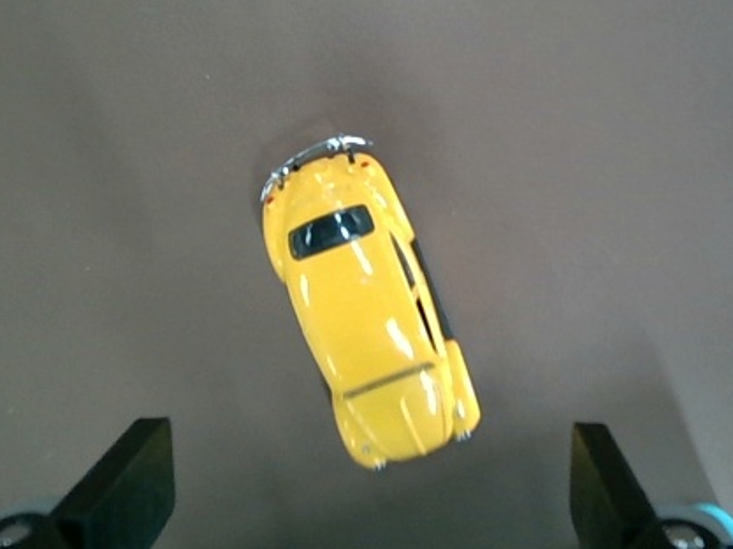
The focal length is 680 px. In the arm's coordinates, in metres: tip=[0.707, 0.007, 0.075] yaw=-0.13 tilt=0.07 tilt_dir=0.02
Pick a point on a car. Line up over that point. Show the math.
Car: pixel (366, 312)
Where the gripper would land: (374, 363)
Gap right in the picture ≈ -0.002 m
Gap up in the picture ≈ 0.017 m
Picture right, in the arm's axes = (cos(yaw), sin(yaw)) = (cos(-0.13), sin(-0.13)) = (0.992, -0.130)
Picture up, in the arm's axes = (-sin(yaw), cos(yaw)) = (0.130, 0.992)
Move = gap right × picture right + gap up × picture up = -0.002 × (0.992, -0.130) + 0.017 × (0.130, 0.992) = (0.000, 0.017) m
Target = tip + move = (0.707, 0.007) + (0.000, 0.017) = (0.707, 0.024) m
Length of the move = √(0.000² + 0.017²) = 0.017 m
Lined up already (within 0.02 m)? 0.017 < 0.02, so yes
